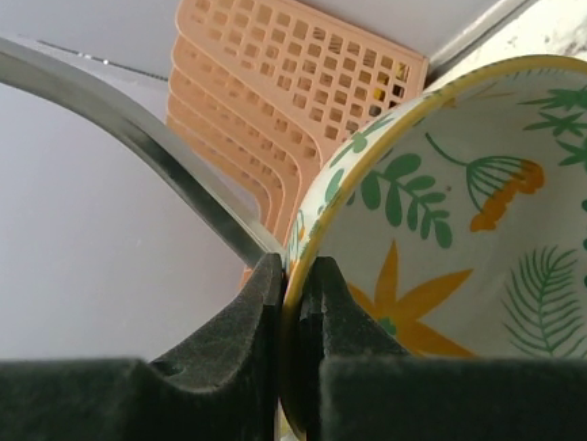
From the camera's point of view, which is nearer: the surface at <406, 323> or the surface at <69, 126>? Weighing the surface at <406, 323> against the surface at <69, 126> for camera distance, the nearer is the surface at <406, 323>.
From the camera's point of view, which is nearer: the surface at <460, 21> or the surface at <164, 296>? Weighing the surface at <460, 21> against the surface at <164, 296> for camera distance, the nearer is the surface at <460, 21>.
From the camera's point of view, which is nearer: the surface at <534, 50> or the surface at <113, 388>? Weighing the surface at <534, 50> against the surface at <113, 388> for camera distance, the nearer is the surface at <113, 388>.
How far off is the surface at <12, 270> from whoever took this picture? Give it in centimetres. Measured from the camera, the surface at <12, 270> is 77.9 cm away.
How far apart are the surface at <113, 388> and the surface at <164, 296> in real space, point to point? Give it in centimetres. In the real scene, the surface at <113, 388> and the surface at <164, 296> are separated by 81.8 cm, point to point.
What's the straight distance from the surface at <406, 323> over to the surface at <12, 270>? Give it in centimetres. The estimated distance from the surface at <12, 270> to the surface at <406, 323> is 74.5 cm.
